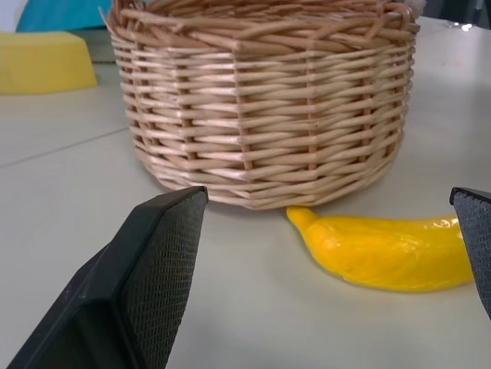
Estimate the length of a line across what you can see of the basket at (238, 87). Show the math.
Real size ≈ 17.9 cm
Edge pixels: (118, 65), (405, 119)
Size in pixels = √((405 − 118)² + (119 − 65)²) = 292 px
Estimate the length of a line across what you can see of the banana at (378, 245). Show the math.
Real size ≈ 3.3 cm
Edge pixels: (377, 288), (380, 218)
Size in pixels = √((380 − 377)² + (288 − 218)²) = 70 px
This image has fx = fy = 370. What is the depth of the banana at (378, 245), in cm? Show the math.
Distance = focal length × real size ÷ size in pixels = 370 × 3.3 ÷ 70 = 17.4 cm
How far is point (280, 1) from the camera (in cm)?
32.2
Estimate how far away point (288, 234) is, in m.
0.209
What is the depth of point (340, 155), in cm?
20.8
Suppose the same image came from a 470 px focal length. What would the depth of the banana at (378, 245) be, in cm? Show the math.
Distance = focal length × real size ÷ size in pixels = 470 × 3.3 ÷ 70 = 22.2 cm
